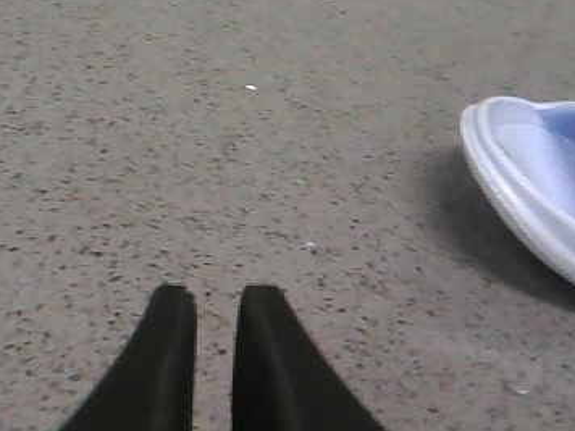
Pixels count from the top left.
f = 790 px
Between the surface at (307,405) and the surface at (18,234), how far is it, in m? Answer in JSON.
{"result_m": 0.183}
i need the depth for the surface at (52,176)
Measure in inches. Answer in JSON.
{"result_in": 10.7}
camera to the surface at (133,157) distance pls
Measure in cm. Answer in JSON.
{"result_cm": 29.1}
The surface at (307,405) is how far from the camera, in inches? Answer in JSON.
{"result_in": 3.3}
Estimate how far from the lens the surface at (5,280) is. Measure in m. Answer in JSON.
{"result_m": 0.231}
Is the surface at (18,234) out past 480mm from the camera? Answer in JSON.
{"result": false}
